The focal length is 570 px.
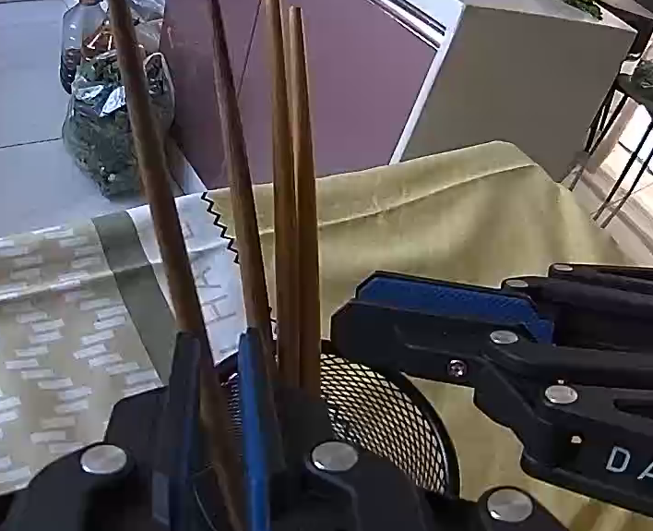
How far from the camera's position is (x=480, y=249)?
1.351 feet

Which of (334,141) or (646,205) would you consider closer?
(334,141)

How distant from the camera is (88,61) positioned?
127.1 cm

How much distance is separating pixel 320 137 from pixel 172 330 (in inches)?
26.28

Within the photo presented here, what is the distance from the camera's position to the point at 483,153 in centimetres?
52.3

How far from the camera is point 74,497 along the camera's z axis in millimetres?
69

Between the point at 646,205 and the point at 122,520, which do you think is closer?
the point at 122,520

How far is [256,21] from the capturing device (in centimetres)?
96.9

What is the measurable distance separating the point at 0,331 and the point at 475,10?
61.6cm

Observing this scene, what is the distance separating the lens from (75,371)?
0.25 meters

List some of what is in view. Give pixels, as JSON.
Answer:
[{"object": "black mesh holder", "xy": [385, 418]}, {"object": "dark chopstick", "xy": [145, 141]}]

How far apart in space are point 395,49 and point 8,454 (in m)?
0.68

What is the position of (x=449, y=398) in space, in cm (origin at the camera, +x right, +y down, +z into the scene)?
(7.1, 7.5, 31.2)

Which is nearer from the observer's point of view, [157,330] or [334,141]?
[157,330]

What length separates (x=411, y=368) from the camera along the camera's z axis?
151mm

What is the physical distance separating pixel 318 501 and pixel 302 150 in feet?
0.35

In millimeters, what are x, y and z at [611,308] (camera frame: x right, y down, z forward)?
(87, 15, 157)

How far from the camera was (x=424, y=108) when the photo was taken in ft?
2.34
